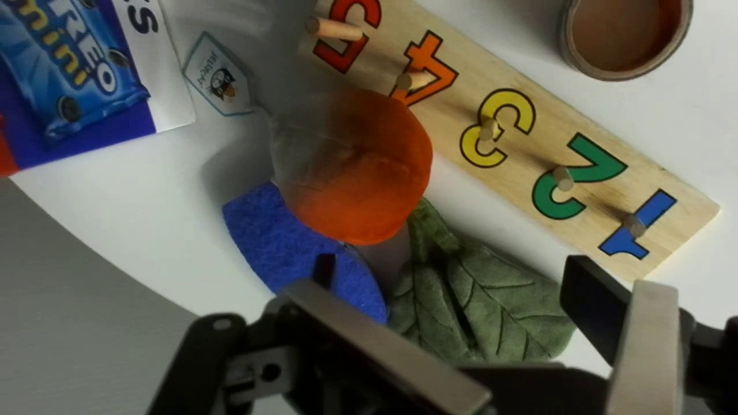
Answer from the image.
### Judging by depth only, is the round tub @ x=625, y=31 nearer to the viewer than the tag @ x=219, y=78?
Yes

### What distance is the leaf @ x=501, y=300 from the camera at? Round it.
~0.23 m

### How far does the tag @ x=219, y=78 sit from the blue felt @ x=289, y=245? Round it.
~0.11 m

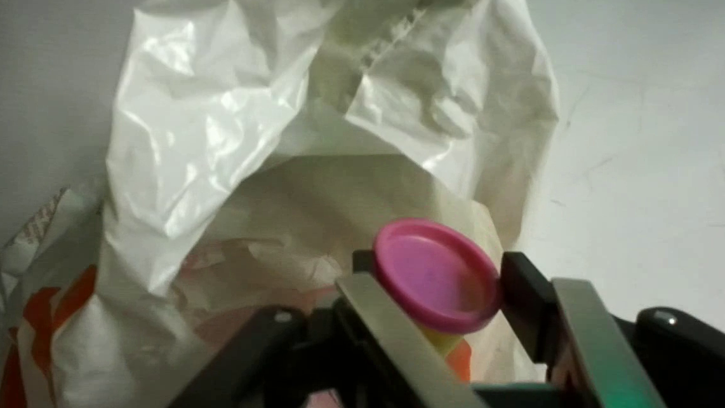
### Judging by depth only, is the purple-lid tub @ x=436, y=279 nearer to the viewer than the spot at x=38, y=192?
Yes

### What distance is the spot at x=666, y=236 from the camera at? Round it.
~0.25 m

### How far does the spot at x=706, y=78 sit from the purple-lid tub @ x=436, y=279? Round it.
~0.18 m

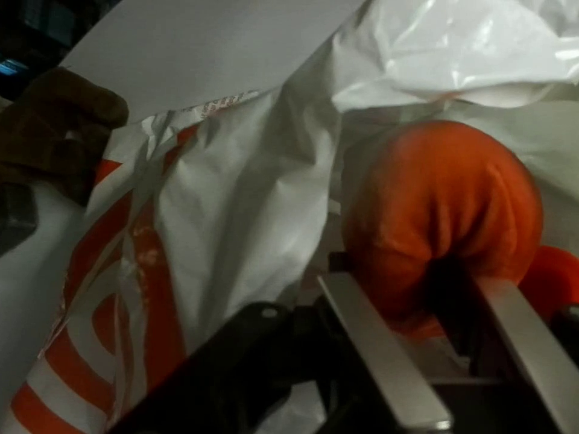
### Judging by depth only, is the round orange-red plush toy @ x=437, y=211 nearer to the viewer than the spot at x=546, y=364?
No

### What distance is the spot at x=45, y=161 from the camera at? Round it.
~0.42 m

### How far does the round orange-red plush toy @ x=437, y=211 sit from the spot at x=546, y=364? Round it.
~0.04 m

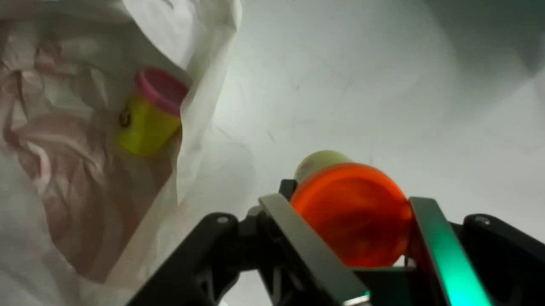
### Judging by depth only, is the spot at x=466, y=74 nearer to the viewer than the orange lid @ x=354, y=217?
No

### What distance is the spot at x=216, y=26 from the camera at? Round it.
~0.18 m

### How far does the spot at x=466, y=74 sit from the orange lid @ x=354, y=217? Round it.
~0.15 m

